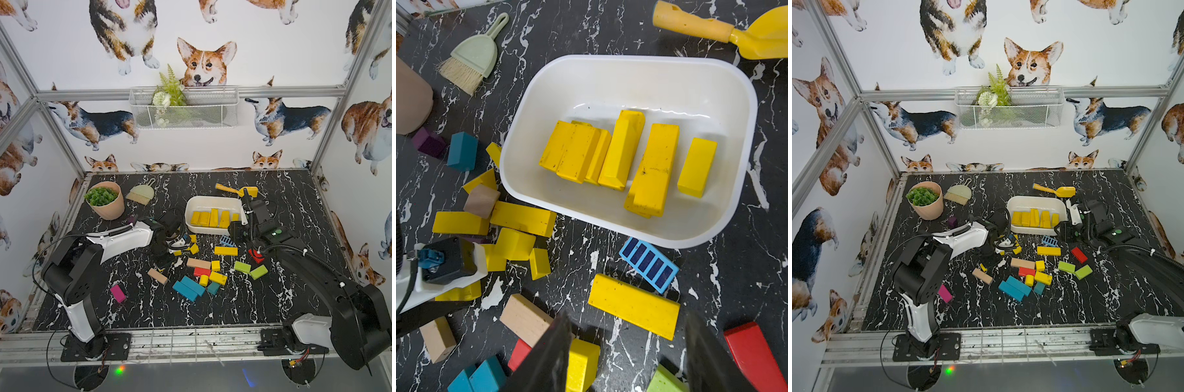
Query: How far is the white tub @ (x=714, y=88) from where the picture was taken? Roughly is fine.
Result: Depth: 199 millimetres.
Query: What is the depth value of the surface at (x=778, y=129)? Roughly is fine.
Result: I'd estimate 201 millimetres.
Query: distance the surface at (x=625, y=214) and the white tub @ (x=714, y=88)
Roughly is fine.
Result: Best guess: 151 millimetres.
